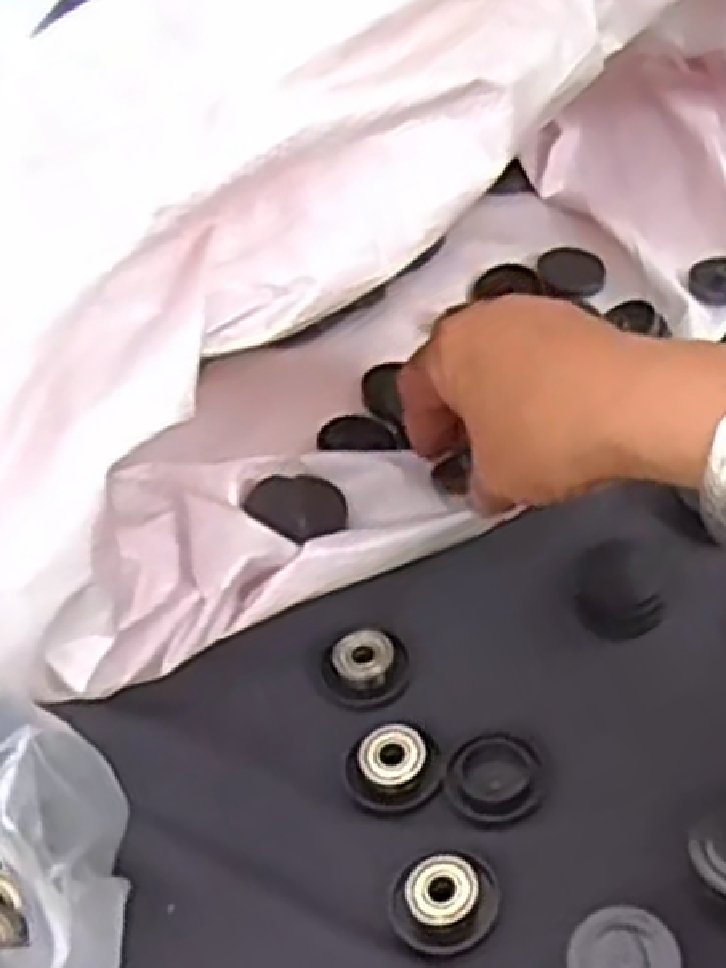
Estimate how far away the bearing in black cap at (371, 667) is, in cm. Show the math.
Edge pixels: (322, 667), (408, 667)
Real span ≈ 3.1 cm
Span in the image = 408 - 322 = 86 px
Focal length ≈ 1240 px
Distance = focal length × real span / span in the image = 1240 × 3.1 / 86 = 44.7 cm
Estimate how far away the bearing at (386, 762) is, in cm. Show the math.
Edge pixels: (345, 772), (439, 771)
Real span ≈ 3.2 cm
Span in the image = √((439 - 345)² + (772 - 771)²) = 94 px
Distance = focal length × real span / span in the image = 1240 × 3.2 / 94 = 42.2 cm
